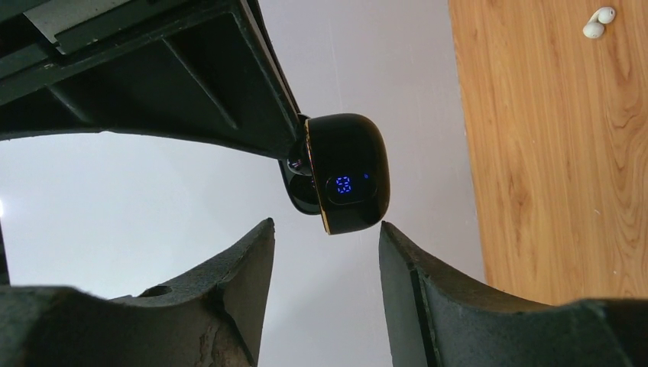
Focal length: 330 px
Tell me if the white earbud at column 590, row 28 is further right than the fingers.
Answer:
Yes.
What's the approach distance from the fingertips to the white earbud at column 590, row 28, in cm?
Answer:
Approx. 23.8 centimetres.
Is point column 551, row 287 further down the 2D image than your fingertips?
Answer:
Yes.
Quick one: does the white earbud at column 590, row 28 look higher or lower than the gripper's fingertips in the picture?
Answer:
Higher.
